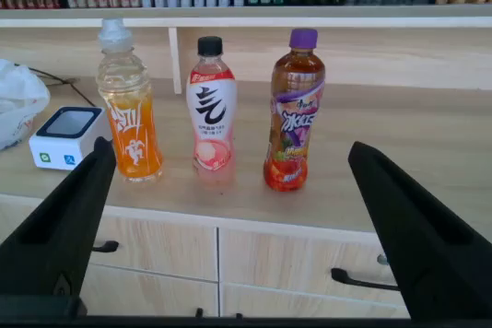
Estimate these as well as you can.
Prompt: How wide is the orange drink bottle at column 130, row 105, so I know how far to open the claw in centimetres? A rough figure will do. Just the number.
Response: 6

Prompt: Actual length of the pink-and-white bottle at column 211, row 112, please. Report lengths in centimetres. A rough figure will do. Just the number.
Response: 17

Prompt: For a 4 centimeters opening, is the pink-and-white bottle at column 211, row 112 narrow enough? True or false?
Response: false

Prompt: For the purple-capped tea bottle at column 296, row 112, is its width over 11 centimeters? True or false?
Response: false

Prompt: wondering how long the orange drink bottle at column 130, row 105 is
Report lengths in centimetres. A rough figure will do. Just the number.
Response: 22

Prompt: How much distance lies between the purple-capped tea bottle at column 296, row 112 and the white barcode scanner at column 66, row 138, point to point in centimetres? A rough figure will do. Just the number.
Response: 34

Prompt: How far apart are the orange drink bottle at column 130, row 105 and the pink-and-white bottle at column 211, row 112 in real space, point to point in centimetres? A rough figure will do. Just the number.
Response: 10

